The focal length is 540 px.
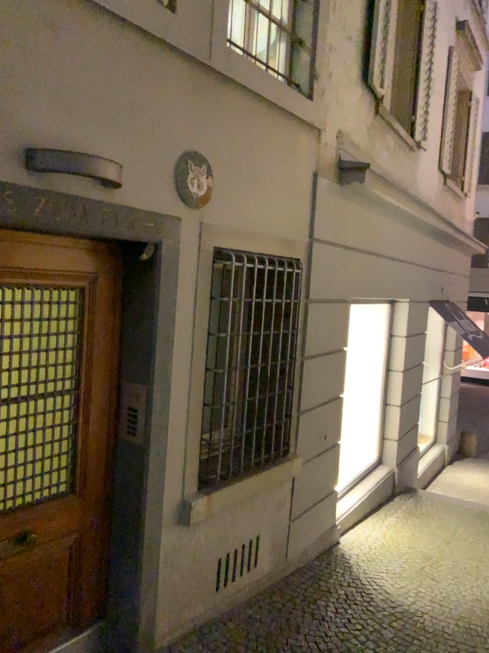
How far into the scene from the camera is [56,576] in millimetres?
2625

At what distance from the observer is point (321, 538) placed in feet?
14.7

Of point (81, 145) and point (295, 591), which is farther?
point (295, 591)

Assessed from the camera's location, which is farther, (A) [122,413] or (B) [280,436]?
(B) [280,436]

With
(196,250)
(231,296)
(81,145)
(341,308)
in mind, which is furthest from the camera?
(341,308)

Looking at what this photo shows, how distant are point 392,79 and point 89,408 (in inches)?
155

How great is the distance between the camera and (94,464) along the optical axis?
9.04ft

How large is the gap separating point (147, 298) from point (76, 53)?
110 cm

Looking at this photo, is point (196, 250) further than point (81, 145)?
Yes

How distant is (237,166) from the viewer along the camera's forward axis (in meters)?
3.09

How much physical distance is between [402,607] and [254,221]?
2.76 meters

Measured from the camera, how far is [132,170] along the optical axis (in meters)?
2.46

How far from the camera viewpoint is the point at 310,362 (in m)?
4.09

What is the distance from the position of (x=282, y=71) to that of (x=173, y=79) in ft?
4.12

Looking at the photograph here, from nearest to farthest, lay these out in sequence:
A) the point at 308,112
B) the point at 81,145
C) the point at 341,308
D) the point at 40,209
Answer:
the point at 40,209 → the point at 81,145 → the point at 308,112 → the point at 341,308

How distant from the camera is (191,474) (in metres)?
3.01

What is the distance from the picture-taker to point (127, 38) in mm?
2371

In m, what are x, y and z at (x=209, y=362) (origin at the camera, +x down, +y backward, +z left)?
(0.24, -2.99, 0.19)

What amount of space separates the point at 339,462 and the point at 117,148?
3401 mm

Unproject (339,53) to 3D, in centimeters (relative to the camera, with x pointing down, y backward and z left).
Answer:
(-199, -407, -71)

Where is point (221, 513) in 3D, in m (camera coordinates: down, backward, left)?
(1.17, -3.30, 0.13)

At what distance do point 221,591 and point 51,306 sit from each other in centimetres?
213

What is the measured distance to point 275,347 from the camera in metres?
3.53
